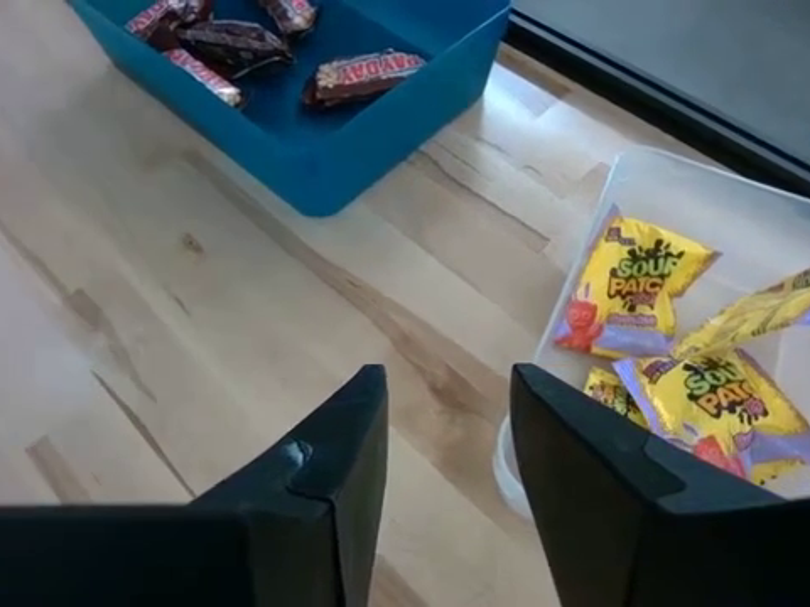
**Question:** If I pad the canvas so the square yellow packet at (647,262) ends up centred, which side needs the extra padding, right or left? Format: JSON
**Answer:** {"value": "right"}

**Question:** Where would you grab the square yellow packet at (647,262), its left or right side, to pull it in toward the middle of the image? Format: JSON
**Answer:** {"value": "left"}

